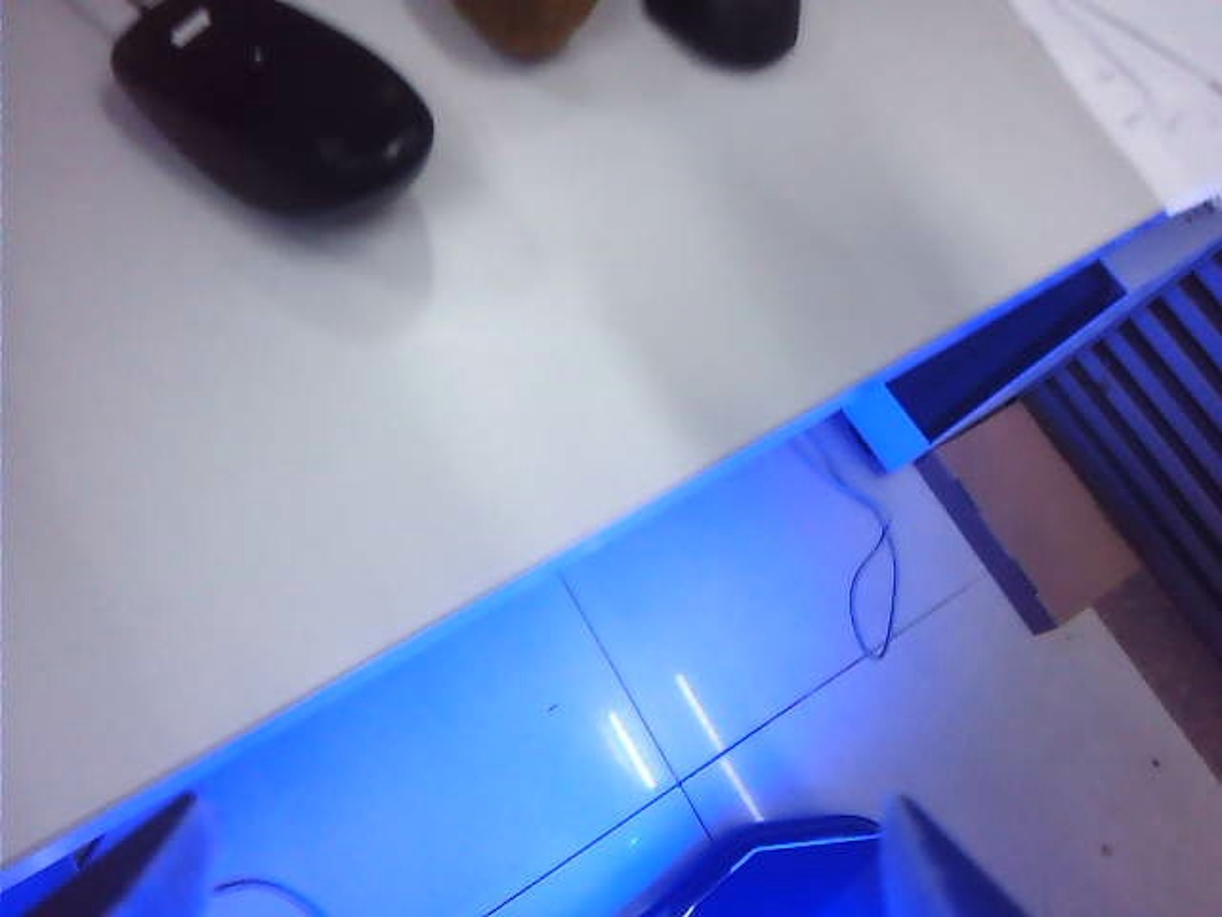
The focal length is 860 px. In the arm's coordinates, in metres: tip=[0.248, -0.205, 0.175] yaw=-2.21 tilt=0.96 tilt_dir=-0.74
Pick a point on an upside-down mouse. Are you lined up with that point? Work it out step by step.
Upside-down mouse: at (277, 127)
Going straight down, the gripper lands at: (485, 869)
Offset right in the picture ~ -0.085 m
Offset up in the picture ~ 0.193 m
Picture right, in the arm's axes = (cos(yaw), sin(yaw)) = (cos(-2.21), sin(-2.21)) = (-0.597, -0.803)
Picture up, in the arm's axes = (-sin(yaw), cos(yaw)) = (0.803, -0.597)
Move = offset right * picture right + offset up * picture up = -0.085 * (-0.597, -0.803) + 0.193 * (0.803, -0.597) = (0.206, -0.047) m
Target = tip + move = (0.248, -0.205) + (0.206, -0.047) = (0.454, -0.252) m
Length of the move = sqrt(0.206**2 + (-0.047)**2) = 0.211 m
Lined up (within 0.02 m)? 0.211 >= 0.02, so no
